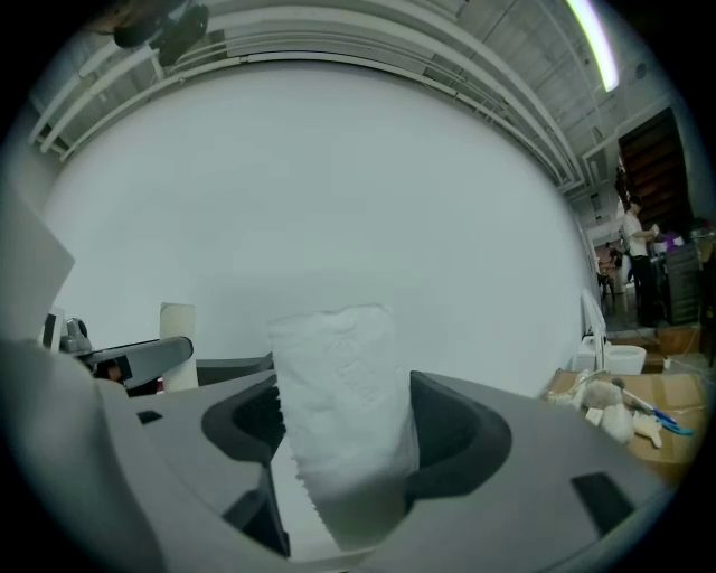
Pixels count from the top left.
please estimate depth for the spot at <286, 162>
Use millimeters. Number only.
331
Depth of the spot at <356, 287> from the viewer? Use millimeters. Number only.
318
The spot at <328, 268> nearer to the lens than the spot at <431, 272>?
Yes
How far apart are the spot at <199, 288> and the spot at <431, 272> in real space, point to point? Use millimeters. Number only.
476
